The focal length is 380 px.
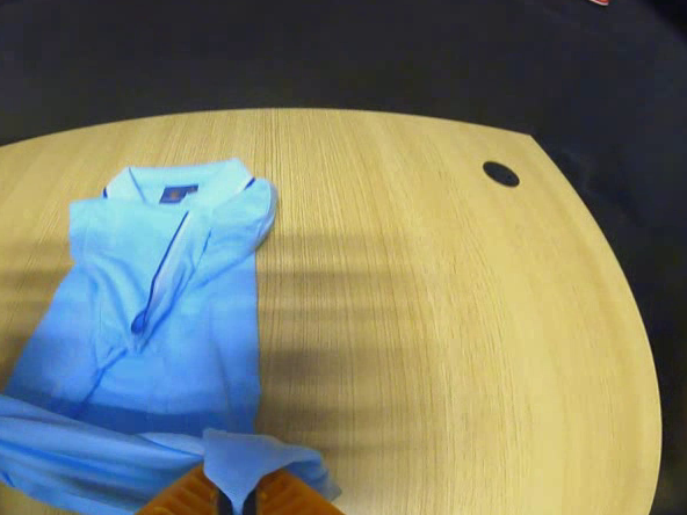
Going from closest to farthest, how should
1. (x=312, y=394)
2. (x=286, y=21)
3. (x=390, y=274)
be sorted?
(x=312, y=394)
(x=390, y=274)
(x=286, y=21)

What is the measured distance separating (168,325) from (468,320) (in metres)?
0.251

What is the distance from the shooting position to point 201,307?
10.94 inches

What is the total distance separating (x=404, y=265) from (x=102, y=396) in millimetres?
286

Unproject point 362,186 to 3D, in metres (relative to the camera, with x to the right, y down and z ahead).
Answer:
(0.025, -0.091, 0.418)

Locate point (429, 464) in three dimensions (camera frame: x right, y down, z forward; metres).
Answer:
(0.073, 0.159, 0.223)

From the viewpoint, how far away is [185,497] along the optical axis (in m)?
0.090

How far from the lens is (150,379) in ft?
0.752

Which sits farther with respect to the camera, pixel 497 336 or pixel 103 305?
pixel 497 336

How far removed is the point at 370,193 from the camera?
41.1 centimetres

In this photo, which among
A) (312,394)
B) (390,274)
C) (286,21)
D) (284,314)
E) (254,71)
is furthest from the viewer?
(254,71)

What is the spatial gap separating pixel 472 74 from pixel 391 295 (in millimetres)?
408

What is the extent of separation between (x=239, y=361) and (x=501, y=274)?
26.7 cm

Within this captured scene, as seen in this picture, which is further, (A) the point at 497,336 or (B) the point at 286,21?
(B) the point at 286,21

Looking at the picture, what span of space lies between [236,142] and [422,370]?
15.22 inches

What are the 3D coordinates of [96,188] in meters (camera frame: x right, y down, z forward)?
(-0.294, -0.108, 0.378)

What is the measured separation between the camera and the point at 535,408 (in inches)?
10.27

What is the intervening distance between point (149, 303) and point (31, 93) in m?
0.466

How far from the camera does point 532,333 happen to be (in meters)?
0.310

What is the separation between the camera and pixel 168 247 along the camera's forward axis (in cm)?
30.5

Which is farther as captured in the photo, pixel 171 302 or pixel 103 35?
pixel 103 35

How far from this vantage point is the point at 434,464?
0.731ft

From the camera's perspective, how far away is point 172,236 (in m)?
0.315
